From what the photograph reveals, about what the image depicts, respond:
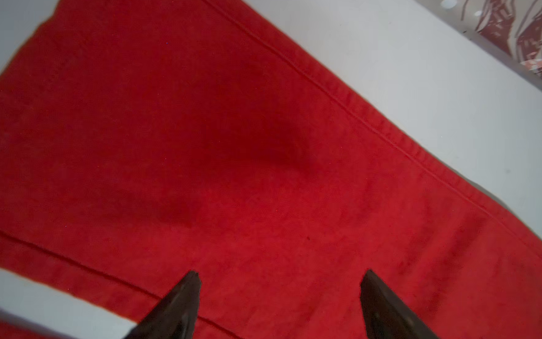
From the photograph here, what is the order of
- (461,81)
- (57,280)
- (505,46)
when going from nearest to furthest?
(57,280), (461,81), (505,46)

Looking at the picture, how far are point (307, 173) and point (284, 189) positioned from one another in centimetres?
1.9

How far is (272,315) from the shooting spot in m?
0.141

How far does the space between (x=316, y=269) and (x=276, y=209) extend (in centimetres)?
5.0

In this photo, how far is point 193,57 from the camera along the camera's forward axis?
4.86 inches

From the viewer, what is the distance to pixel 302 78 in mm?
138

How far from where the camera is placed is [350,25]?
0.471ft

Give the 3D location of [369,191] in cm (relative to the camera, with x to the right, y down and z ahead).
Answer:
(7.3, 1.5, 15.2)

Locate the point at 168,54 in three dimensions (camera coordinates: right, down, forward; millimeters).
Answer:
(-59, -63, 121)

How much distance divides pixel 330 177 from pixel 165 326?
0.375 feet

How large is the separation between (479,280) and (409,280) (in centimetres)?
7.5

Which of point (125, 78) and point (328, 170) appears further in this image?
point (328, 170)

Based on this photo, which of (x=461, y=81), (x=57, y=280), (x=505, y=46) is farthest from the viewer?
(x=505, y=46)

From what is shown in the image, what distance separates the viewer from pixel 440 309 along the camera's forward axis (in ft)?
0.558

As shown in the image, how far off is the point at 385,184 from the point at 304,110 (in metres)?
0.082

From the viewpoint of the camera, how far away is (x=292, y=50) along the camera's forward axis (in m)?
0.136

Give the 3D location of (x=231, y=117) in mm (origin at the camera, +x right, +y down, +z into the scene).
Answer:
(-25, -31, 130)

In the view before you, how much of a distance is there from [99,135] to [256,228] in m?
0.101

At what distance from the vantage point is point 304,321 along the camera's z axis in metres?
0.146

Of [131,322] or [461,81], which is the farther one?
[461,81]

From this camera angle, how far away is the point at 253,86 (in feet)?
0.432

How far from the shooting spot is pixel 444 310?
0.171m
